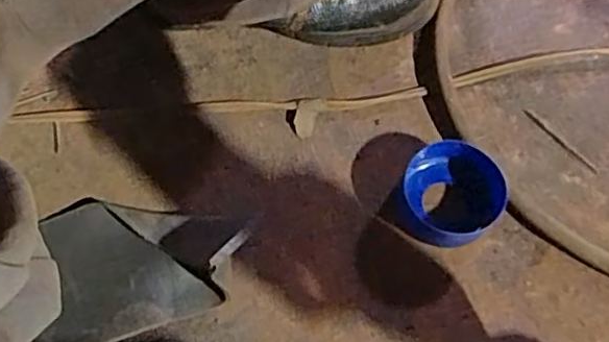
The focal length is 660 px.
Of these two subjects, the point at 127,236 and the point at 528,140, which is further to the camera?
the point at 528,140

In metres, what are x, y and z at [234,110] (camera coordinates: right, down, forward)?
(-0.061, -0.052, 0.568)

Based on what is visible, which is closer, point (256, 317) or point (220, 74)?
point (256, 317)

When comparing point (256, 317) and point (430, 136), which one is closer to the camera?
point (256, 317)

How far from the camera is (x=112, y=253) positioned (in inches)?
19.77

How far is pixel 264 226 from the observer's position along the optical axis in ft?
1.73

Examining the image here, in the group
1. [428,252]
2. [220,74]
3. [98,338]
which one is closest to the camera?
[98,338]

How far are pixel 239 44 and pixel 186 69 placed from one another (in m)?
0.05

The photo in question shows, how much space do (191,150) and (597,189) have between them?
339 millimetres

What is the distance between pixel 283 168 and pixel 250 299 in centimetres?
11.4

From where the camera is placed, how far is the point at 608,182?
22.08 inches

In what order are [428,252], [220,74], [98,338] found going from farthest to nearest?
1. [220,74]
2. [428,252]
3. [98,338]

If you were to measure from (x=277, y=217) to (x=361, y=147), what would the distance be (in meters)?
0.10

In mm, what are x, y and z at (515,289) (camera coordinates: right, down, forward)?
(166, 94, 523)

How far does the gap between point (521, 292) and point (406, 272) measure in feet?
0.30

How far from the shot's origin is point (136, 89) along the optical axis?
57.5cm

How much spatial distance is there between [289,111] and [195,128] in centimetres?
8.2

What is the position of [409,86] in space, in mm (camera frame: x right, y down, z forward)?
(92, -74, 588)

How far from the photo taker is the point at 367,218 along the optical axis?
537 mm

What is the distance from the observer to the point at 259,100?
57.2 cm

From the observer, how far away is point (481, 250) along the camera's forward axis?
20.93 inches

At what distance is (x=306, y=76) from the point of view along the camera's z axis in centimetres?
58.6

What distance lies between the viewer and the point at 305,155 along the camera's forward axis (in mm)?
556
